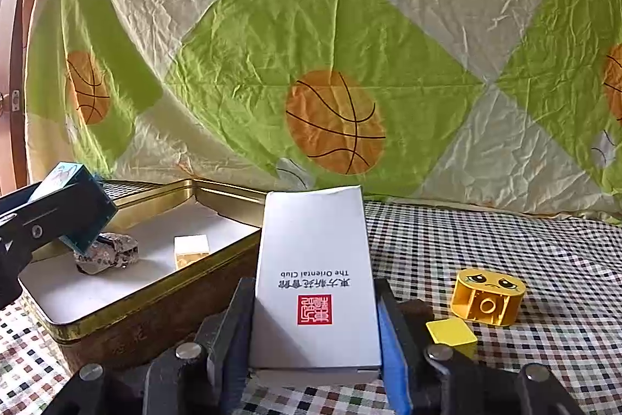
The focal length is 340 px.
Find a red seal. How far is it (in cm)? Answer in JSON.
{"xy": [315, 310], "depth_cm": 10.2}
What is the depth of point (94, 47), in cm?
52.1
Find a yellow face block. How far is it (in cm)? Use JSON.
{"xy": [488, 296], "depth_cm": 23.3}
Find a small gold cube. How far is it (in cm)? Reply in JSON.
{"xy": [192, 249], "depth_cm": 27.4}
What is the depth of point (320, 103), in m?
0.490
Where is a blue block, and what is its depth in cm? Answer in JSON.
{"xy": [68, 176], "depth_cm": 12.5}
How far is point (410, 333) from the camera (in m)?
0.086
